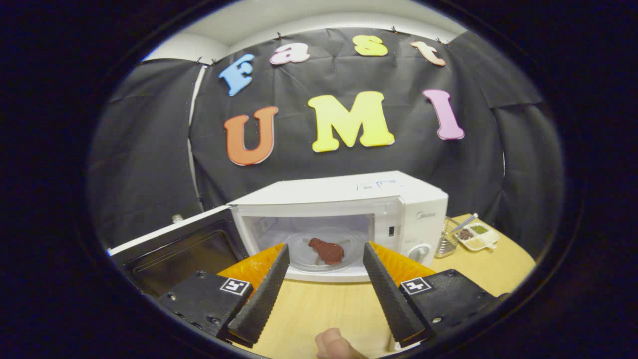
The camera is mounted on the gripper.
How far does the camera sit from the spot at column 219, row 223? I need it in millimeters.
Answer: 254mm.
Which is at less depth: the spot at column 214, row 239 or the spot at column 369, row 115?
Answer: The spot at column 214, row 239.
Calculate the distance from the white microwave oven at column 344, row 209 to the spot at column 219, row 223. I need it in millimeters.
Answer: 239mm.
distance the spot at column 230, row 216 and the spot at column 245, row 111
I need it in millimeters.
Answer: 688mm.
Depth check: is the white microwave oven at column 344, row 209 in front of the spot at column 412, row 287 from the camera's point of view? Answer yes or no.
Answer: No.
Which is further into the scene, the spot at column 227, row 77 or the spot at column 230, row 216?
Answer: The spot at column 227, row 77.
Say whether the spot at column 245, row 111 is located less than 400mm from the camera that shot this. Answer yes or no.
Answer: No.
